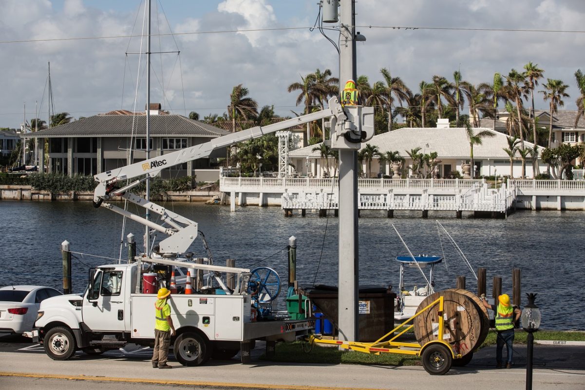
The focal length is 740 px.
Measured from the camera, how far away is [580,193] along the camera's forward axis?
7412 centimetres

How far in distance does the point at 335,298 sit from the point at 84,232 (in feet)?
149

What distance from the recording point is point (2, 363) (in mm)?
16469

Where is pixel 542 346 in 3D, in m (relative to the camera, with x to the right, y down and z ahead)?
(6.29, 3.81, 18.75)

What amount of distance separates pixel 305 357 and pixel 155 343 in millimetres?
3467

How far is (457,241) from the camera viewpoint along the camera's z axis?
5369cm

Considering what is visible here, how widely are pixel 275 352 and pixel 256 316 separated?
145 centimetres

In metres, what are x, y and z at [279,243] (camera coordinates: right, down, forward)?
(-0.89, 3.40, 52.25)

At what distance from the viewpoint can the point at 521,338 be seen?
20.0 metres

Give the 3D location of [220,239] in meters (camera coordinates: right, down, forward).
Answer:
(-5.27, 3.23, 54.47)

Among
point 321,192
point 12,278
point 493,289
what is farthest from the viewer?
point 321,192

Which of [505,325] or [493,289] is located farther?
[493,289]

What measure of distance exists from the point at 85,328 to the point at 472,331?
8516 mm

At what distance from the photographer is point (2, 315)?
20062 mm

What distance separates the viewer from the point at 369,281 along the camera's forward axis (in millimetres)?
35969

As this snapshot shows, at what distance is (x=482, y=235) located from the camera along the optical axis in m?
56.9

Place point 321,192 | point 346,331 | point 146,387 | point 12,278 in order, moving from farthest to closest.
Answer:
point 321,192 > point 12,278 > point 346,331 > point 146,387

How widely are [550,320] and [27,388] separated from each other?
19719mm

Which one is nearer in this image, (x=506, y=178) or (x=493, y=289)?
(x=493, y=289)

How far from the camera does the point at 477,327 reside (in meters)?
15.3

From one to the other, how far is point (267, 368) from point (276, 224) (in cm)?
4872

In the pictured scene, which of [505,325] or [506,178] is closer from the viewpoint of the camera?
[505,325]

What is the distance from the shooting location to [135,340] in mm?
16562
